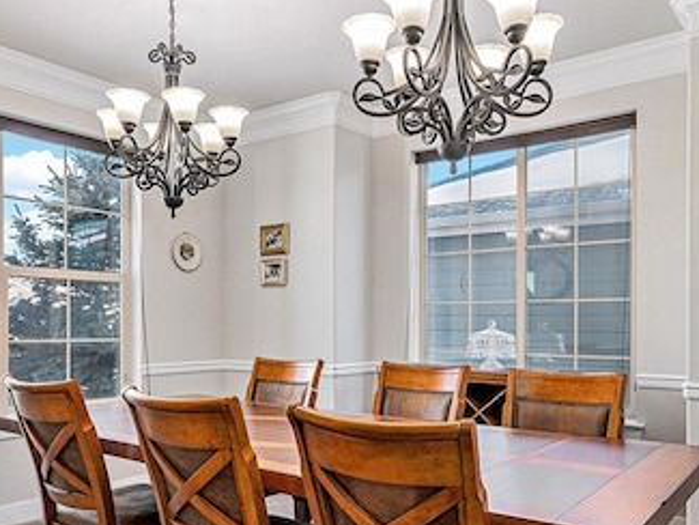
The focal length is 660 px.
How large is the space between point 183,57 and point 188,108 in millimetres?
347

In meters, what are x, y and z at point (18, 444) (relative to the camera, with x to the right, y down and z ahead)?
(-1.88, 1.04, 3.64)

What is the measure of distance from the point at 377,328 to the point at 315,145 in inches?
51.9

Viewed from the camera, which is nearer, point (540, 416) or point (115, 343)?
point (540, 416)

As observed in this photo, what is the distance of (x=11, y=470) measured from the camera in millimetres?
3595

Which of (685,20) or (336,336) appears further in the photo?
(336,336)

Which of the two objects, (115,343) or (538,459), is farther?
(115,343)

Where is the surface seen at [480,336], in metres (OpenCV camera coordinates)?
(0.84, 0.49, 4.26)

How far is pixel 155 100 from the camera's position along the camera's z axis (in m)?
4.47

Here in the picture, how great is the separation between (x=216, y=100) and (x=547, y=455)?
3339 millimetres

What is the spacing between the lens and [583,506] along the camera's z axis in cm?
147

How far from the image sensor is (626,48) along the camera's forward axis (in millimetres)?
3741

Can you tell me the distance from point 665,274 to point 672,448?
1698 millimetres

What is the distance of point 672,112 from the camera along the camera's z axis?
11.9ft

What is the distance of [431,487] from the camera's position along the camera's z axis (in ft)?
4.33

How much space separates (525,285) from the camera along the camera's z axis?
162 inches

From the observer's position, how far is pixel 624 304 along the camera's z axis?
149 inches

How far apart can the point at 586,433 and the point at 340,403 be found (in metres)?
2.19

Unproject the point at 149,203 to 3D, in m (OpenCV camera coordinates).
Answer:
(-1.33, -0.38, 4.44)

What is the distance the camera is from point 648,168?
3.68 meters

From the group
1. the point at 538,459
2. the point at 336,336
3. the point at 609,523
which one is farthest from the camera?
the point at 336,336

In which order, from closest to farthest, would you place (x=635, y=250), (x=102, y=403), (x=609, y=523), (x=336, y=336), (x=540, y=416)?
(x=609, y=523) → (x=540, y=416) → (x=102, y=403) → (x=635, y=250) → (x=336, y=336)

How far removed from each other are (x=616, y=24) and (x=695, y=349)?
5.43 feet
